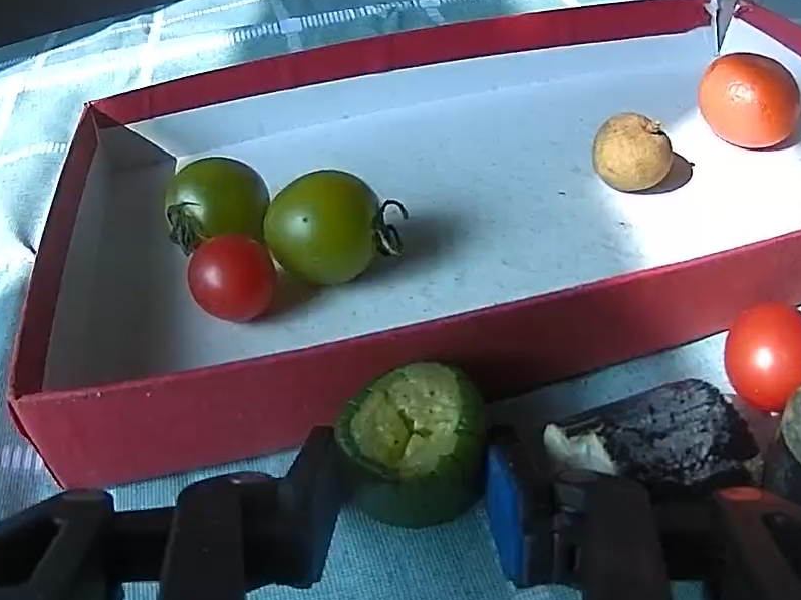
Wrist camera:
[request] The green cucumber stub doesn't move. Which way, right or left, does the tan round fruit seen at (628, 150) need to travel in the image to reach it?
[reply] Left.
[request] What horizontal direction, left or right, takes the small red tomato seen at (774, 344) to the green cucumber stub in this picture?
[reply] Left.
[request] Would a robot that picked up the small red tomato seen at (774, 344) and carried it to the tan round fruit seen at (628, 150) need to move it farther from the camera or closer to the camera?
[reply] Farther.
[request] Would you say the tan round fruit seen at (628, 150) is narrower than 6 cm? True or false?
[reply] True.
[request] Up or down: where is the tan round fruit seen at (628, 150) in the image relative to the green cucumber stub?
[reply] Up.
